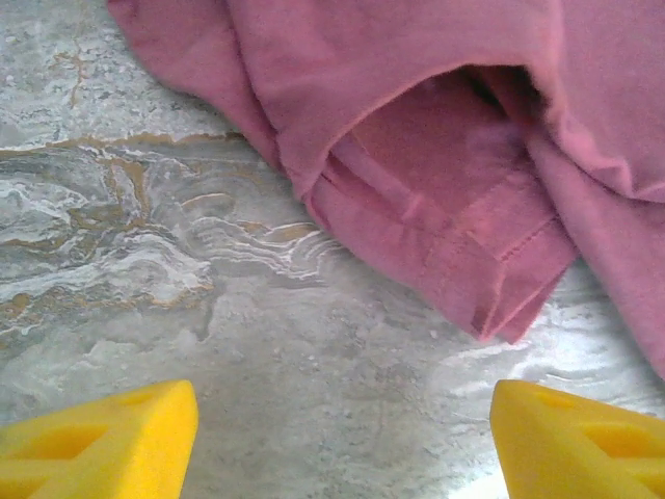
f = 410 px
**Question:** the depth at the point at (283,35) in centimetres? Number only.
**Answer:** 12.7

**Question:** How far is the point at (232,288) to the point at (602,273) in centimetres? Number only.
**Answer:** 12.1

**Question:** From where this photo was taken, how far away is the point at (159,117) in centimetres? Number only.
**Answer:** 13.3

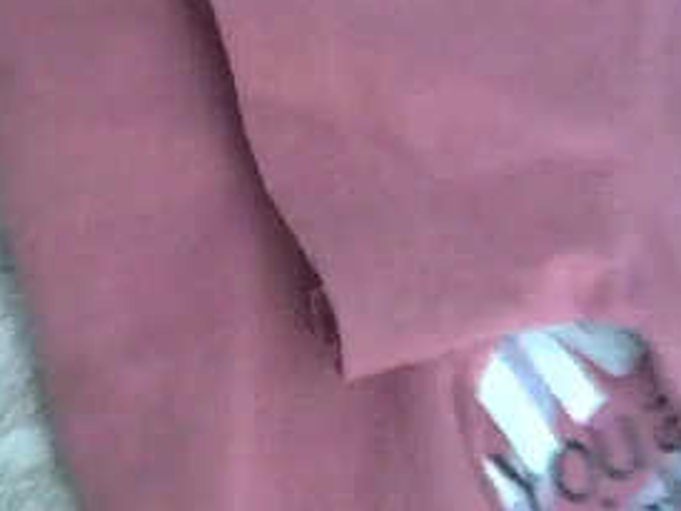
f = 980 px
**Question:** the depth at the point at (8,310) in centimetres? Number only.
**Answer:** 17.5

**Question:** How far is the point at (218,447) to the point at (178,103) in centimetres? Number only.
**Answer:** 6.9

**Question:** From where this photo was taken, how far away is the point at (218,447) in centimetres? Number only.
**Answer:** 19.1

